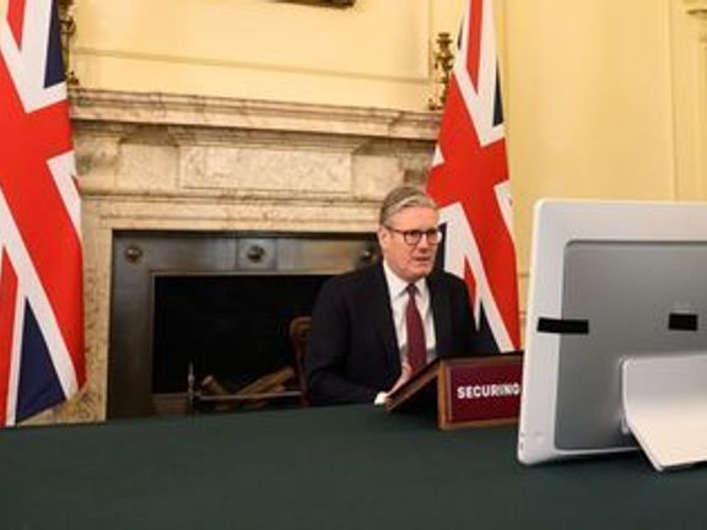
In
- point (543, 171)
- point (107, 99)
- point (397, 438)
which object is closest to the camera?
point (397, 438)

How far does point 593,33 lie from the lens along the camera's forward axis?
3881 mm

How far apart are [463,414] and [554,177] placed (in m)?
2.72

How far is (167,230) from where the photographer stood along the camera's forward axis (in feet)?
10.7

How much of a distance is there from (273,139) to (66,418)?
4.68 feet

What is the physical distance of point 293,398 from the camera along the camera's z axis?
3454mm

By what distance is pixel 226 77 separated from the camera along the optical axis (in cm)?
330

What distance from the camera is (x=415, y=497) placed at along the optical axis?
88cm

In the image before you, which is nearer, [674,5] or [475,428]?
[475,428]

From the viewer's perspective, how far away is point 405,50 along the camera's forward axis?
353cm

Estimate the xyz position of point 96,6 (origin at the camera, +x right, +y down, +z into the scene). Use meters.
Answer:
(-1.06, -1.07, 3.18)

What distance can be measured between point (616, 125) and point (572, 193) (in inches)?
18.3

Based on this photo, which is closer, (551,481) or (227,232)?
(551,481)

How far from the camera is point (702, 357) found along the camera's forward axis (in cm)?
108

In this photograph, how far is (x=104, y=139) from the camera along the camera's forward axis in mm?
3131

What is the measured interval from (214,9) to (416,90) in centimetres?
97

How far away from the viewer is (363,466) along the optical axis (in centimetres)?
103

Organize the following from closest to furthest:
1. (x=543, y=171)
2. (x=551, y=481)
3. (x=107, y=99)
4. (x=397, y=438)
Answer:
1. (x=551, y=481)
2. (x=397, y=438)
3. (x=107, y=99)
4. (x=543, y=171)

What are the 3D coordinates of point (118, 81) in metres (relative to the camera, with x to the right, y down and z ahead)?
(-0.97, -0.76, 3.18)

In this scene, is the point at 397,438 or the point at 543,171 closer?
the point at 397,438

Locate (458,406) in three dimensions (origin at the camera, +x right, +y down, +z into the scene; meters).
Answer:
(0.18, 0.25, 1.30)

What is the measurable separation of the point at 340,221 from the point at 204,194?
23.9 inches

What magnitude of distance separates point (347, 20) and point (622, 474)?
288 cm
